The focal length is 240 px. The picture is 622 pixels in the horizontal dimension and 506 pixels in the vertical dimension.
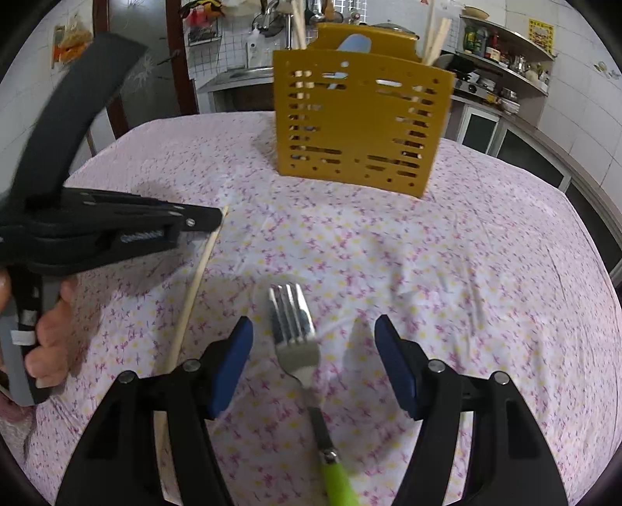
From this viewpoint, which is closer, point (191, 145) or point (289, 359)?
point (289, 359)

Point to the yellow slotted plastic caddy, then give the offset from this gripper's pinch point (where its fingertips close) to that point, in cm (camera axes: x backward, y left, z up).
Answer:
(358, 125), offset (-5.3, -3.9, 14.9)

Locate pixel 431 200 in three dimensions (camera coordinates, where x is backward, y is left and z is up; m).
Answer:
(-0.216, -0.121, 0.056)

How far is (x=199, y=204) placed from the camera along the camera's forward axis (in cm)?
20.5

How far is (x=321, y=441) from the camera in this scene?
9.1 centimetres

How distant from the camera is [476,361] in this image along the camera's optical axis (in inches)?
4.47

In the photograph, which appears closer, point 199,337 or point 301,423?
point 301,423

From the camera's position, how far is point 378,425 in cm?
9.7

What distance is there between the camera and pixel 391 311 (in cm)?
14.1

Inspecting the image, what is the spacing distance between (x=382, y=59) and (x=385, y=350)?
0.20 meters

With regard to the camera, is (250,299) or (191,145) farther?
(191,145)

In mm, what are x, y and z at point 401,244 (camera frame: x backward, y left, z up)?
(-175, -68, 9)

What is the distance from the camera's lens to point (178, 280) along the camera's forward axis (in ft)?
0.50

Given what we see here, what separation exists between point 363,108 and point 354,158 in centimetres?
5.0

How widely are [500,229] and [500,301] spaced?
0.10 metres

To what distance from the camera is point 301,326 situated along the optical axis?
5.28 inches

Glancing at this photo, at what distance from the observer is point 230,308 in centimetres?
14.0

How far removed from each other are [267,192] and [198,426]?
0.20 m
